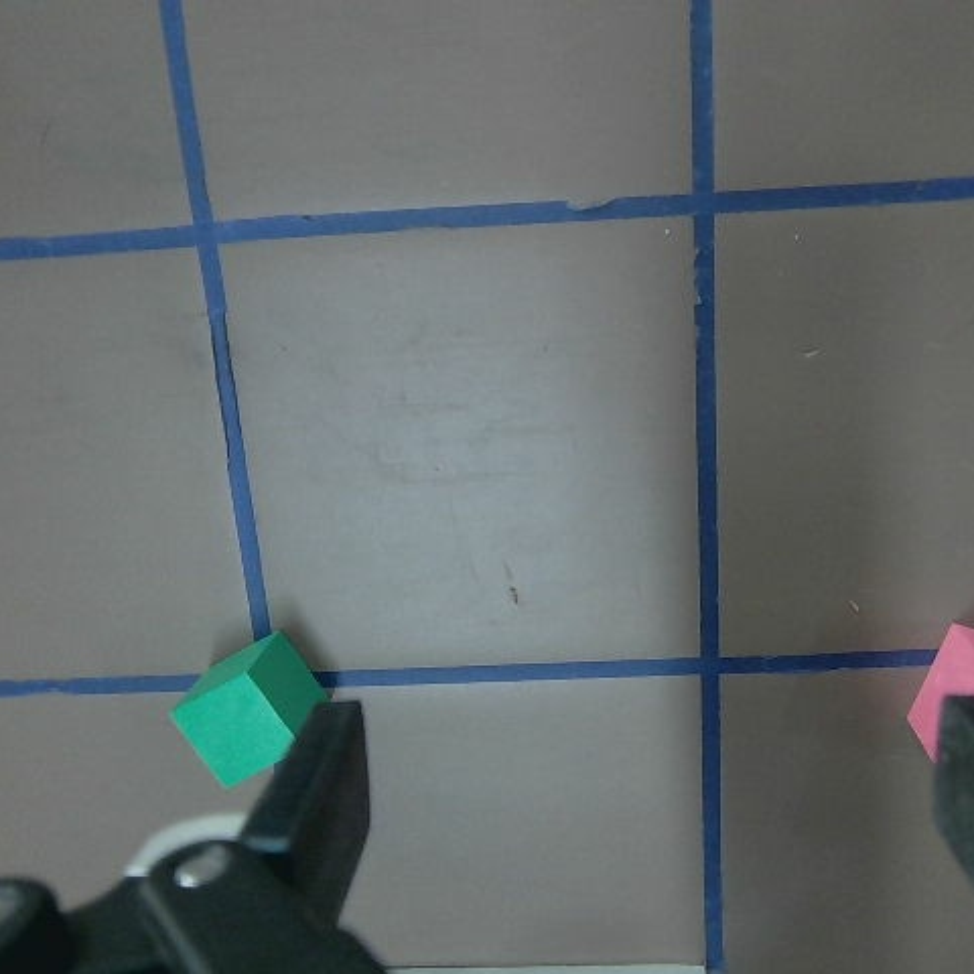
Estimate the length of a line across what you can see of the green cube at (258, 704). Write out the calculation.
Real size ≈ 6.9 cm
Edge pixels: (194, 748), (312, 669)
Size in pixels = sqrt((312 - 194)^2 + (748 - 669)^2) = 142 px
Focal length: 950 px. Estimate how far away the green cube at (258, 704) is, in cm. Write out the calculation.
Distance = focal length * real size / size in pixels = 950 * 6.9 / 142 = 46.2 cm
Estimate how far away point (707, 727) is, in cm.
51.6
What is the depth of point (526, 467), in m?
0.482
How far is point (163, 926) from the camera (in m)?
0.090
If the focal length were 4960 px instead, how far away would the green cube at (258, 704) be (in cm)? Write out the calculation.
Distance = focal length * real size / size in pixels = 4960 * 6.9 / 142 = 241.0 cm
